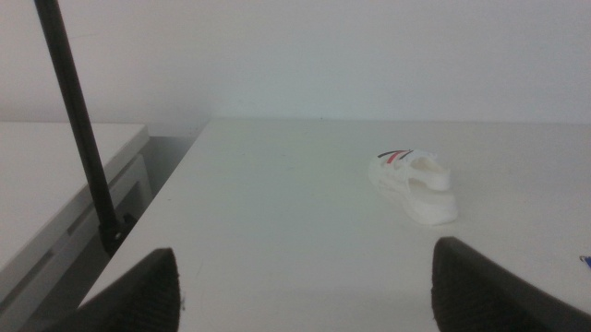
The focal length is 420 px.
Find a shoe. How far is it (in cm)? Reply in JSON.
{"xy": [414, 183], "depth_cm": 42.0}
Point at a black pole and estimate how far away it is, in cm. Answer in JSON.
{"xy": [83, 129], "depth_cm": 42.7}
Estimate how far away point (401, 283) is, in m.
0.330
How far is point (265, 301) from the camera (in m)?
0.317
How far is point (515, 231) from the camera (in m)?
0.386
